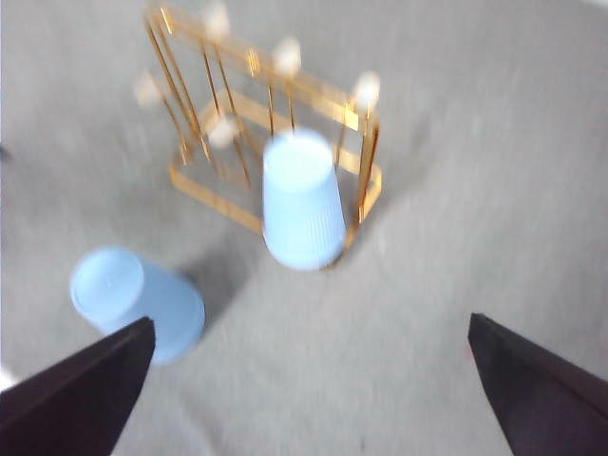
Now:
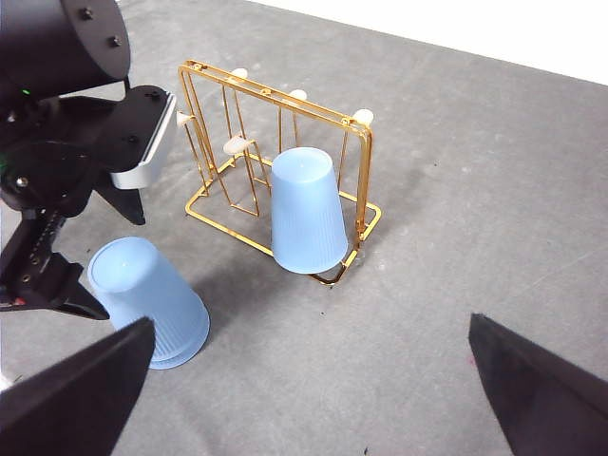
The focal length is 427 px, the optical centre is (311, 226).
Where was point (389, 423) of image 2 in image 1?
[387, 416]
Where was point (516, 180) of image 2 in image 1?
[530, 142]
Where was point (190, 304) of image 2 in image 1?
[182, 307]
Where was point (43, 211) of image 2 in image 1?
moved
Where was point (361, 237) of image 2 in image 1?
[360, 215]
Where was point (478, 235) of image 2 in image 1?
[484, 210]
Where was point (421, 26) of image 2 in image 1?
out of view
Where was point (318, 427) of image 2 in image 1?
[317, 421]
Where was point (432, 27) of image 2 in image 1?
out of view
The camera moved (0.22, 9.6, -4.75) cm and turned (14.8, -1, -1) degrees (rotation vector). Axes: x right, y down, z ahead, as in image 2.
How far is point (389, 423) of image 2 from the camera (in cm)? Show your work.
Match in image 1: (387, 416)
Lens distortion: small
Without the rotation = (387, 416) rotated by (-14.8, 1, 1) degrees = (404, 572)
Shift in y = 572 - 423 = 149 px
Pixels from centre = 572 - 226 = 346 px
Depth = (focal length · move down - pixels from centre · move ahead) / shift = (427 · 9.6 - 346 · (-4.75)) / 149 = (4099.2 - (-1643.5)) / 149 = 5742.7 / 149 = 38.5 cm
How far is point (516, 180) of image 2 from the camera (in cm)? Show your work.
Match in image 1: (530, 142)
Lens distortion: small
Without the rotation = (530, 142) rotated by (-14.8, 1, 1) degrees = (536, 257)
Shift in y = 257 - 180 = 77 px
Pixels from centre = 257 - 226 = 31 px
Depth = (focal length · move down - pixels from centre · move ahead) / shift = (427 · 9.6 - 31 · (-4.75)) / 77 = (4099.2 - (-147.25)) / 77 = 4246.45 / 77 = 55.1 cm
